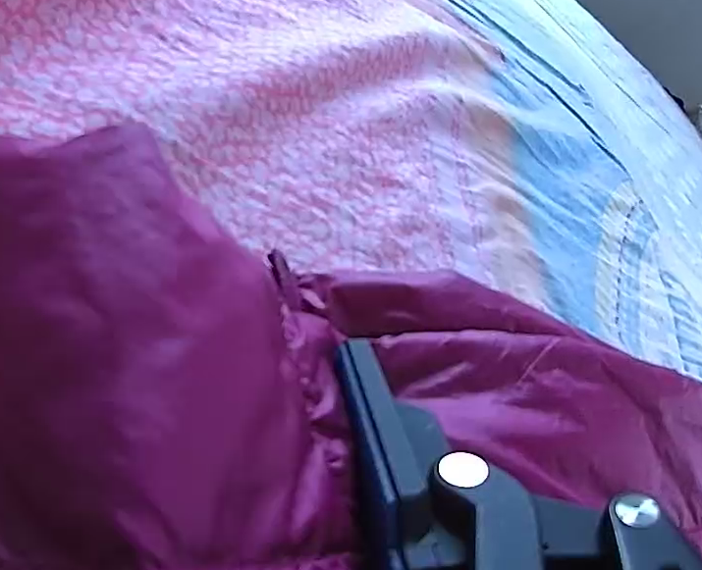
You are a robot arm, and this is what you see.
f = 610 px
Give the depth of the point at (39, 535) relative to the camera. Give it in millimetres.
around 62mm
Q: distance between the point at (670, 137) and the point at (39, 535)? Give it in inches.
around 37.9in
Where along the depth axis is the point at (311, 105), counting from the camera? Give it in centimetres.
around 19.7cm
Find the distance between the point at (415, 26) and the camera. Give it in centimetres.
around 30.7cm
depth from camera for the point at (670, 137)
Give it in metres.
around 0.822m
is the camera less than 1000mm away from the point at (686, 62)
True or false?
false
